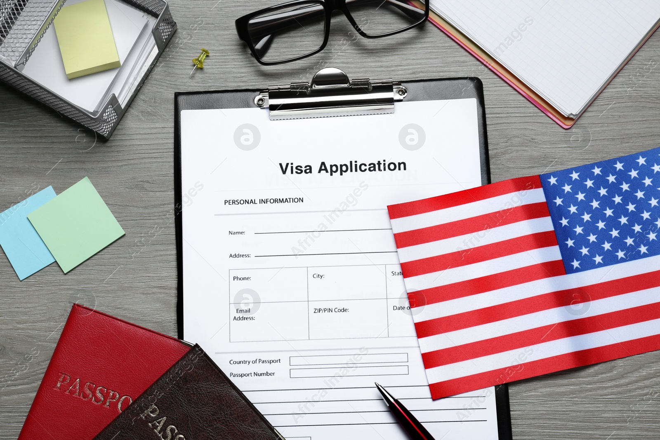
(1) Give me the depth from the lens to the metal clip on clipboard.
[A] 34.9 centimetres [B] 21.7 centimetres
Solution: [A] 34.9 centimetres
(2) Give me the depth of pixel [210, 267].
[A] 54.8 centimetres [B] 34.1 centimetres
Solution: [B] 34.1 centimetres
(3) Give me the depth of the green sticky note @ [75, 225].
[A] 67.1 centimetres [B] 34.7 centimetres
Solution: [B] 34.7 centimetres
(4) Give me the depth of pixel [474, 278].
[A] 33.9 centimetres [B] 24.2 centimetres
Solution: [A] 33.9 centimetres
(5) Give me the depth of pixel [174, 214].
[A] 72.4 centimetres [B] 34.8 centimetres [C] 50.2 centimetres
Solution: [B] 34.8 centimetres
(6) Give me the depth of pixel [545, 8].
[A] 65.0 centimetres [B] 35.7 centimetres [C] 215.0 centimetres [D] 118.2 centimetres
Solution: [B] 35.7 centimetres
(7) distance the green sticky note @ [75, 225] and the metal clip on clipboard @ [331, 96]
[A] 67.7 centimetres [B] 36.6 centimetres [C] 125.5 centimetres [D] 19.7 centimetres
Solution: [D] 19.7 centimetres
